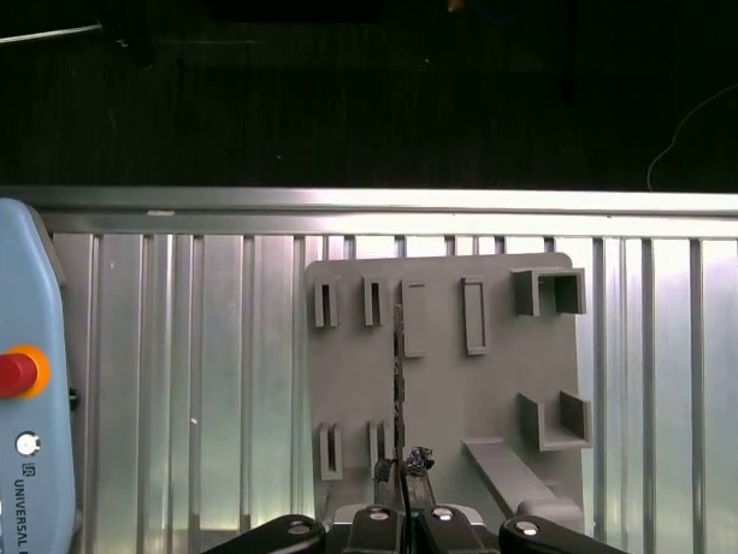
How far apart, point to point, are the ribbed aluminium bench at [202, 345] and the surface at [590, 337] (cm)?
Looks like 30.4 cm.
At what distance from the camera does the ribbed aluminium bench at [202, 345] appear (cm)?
About 37.0 cm.
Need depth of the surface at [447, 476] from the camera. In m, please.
About 0.364 m.
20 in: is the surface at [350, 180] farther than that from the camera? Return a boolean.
true
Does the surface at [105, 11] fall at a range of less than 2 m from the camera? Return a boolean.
true
